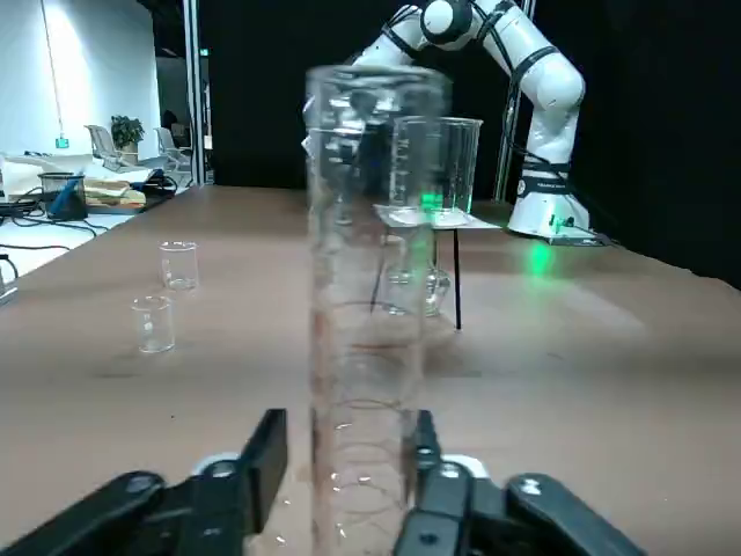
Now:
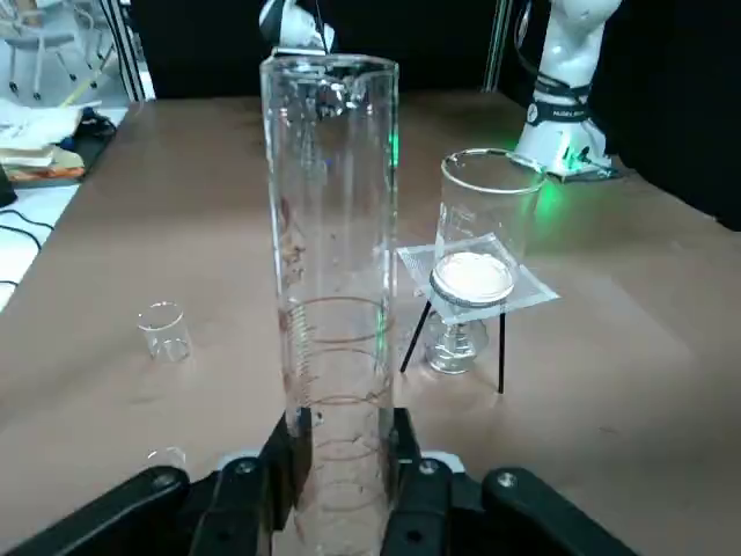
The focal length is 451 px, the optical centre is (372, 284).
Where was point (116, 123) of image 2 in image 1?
[177, 189]
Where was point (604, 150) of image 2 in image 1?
[589, 224]
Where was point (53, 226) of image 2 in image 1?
[110, 228]
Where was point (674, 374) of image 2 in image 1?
[628, 336]
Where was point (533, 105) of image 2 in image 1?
[521, 181]
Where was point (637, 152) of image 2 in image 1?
[619, 227]
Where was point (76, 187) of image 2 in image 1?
[134, 215]
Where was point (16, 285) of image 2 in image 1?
[69, 250]
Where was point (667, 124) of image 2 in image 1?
[640, 199]
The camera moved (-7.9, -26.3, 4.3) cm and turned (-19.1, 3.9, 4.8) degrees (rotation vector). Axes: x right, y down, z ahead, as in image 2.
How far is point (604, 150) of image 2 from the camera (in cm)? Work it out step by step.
In image 1: (589, 224)
Lens distortion: small
Without the rotation = (589, 224) rotated by (19.1, -3.9, -4.8) degrees = (562, 43)
Disparity in y = 43 − 150 = -107 px
Pixels from centre = 43 − 284 = -241 px
Depth = (focal length × move down − pixels from centre × move ahead) ÷ disparity = (451 × (-26.3) − (-241) × 4.3) ÷ (-107) = (-11861.3 − (-1036.3)) ÷ (-107) = -10825 ÷ (-107) = 101.2 cm
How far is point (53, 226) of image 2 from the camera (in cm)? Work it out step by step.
In image 1: (110, 228)
Lens distortion: small
Without the rotation = (110, 228) rotated by (19.1, -3.9, -4.8) degrees = (27, 84)
Disparity in y = 84 − 226 = -142 px
Pixels from centre = 84 − 284 = -200 px
Depth = (focal length × move down − pixels from centre × move ahead) ÷ disparity = (451 × (-26.3) − (-200) × 4.3) ÷ (-142) = (-11861.3 − (-860)) ÷ (-142) = -11001.3 ÷ (-142) = 77.5 cm
